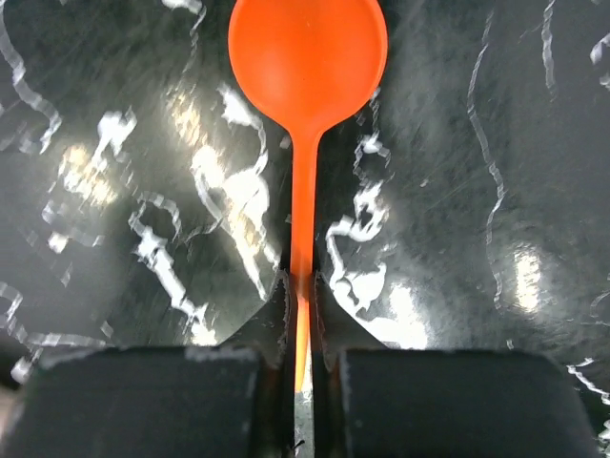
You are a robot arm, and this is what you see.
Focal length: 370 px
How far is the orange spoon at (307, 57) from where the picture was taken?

~0.102 m.

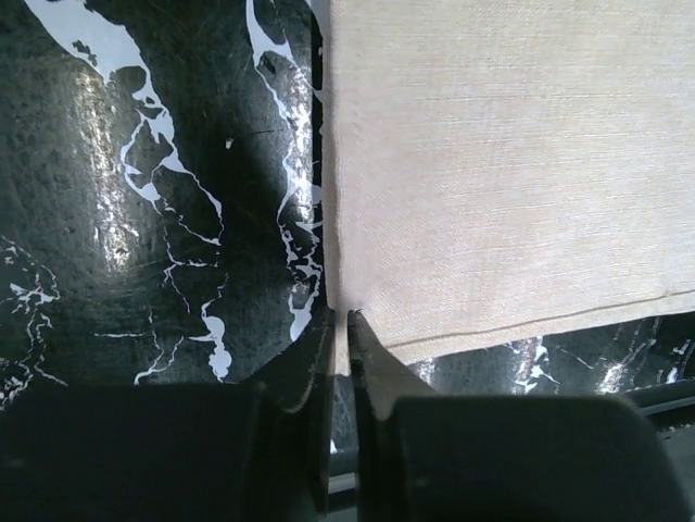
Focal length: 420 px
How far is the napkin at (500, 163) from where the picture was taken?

~0.161 m.

